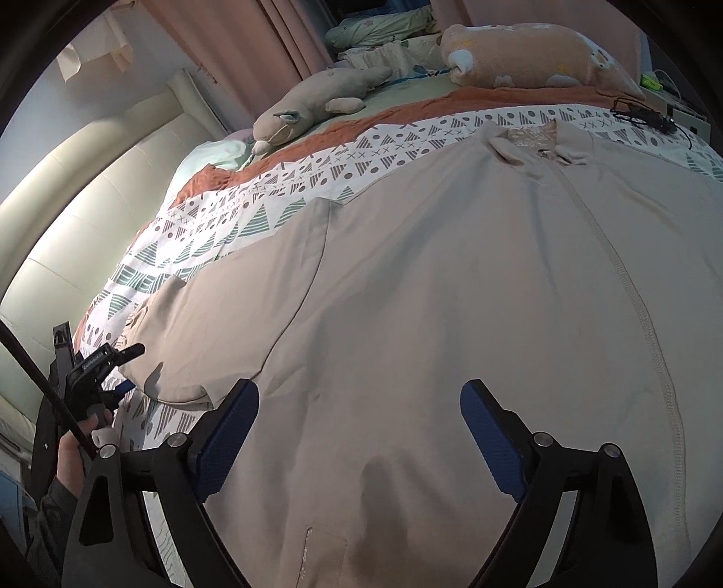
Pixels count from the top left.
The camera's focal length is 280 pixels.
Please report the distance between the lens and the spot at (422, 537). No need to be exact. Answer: 12 cm
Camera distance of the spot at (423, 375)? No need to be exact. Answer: 18 cm
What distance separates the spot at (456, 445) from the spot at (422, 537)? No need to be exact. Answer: 6 cm
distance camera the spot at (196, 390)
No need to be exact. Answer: 26 cm
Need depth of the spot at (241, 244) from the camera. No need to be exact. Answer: 45 cm
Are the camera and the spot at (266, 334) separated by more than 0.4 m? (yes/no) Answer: No
